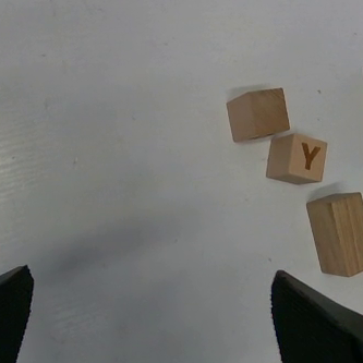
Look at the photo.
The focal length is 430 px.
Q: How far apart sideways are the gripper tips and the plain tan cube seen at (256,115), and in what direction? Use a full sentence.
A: Centering the tool tip on the plain tan cube seen at (256,115) calls for a sideways translation of 2.6 inches to the right.
